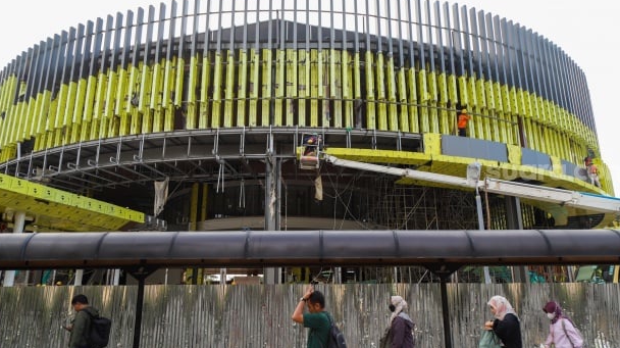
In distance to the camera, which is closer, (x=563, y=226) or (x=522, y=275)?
(x=522, y=275)

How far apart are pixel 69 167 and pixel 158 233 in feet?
62.1

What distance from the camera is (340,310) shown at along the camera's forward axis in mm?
8248

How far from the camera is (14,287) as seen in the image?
836cm

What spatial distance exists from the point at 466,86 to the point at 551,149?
275 inches

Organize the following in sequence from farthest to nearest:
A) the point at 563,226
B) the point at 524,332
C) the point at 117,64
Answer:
the point at 563,226 → the point at 117,64 → the point at 524,332

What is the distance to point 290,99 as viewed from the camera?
21484 millimetres

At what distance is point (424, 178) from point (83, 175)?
17628 millimetres

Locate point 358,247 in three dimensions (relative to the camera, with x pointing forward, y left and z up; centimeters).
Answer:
(675, -73, -111)

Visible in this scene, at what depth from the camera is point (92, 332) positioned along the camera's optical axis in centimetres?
578

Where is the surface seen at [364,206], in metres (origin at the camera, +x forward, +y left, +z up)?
(27.46, -3.35, -2.00)

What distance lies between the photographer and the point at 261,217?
26.7 m

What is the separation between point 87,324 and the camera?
18.9 feet

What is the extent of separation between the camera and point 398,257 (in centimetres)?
667

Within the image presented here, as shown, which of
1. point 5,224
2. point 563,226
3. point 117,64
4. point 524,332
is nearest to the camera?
point 524,332

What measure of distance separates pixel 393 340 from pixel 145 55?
2121 centimetres

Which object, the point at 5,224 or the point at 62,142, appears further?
the point at 62,142

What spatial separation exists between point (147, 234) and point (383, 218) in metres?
20.0

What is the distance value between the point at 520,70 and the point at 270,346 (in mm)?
24113

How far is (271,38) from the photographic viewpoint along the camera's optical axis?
73.9 ft

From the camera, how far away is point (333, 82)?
2179 cm

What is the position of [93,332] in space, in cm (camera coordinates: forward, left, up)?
(578, 276, -202)

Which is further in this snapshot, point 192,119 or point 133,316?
point 192,119
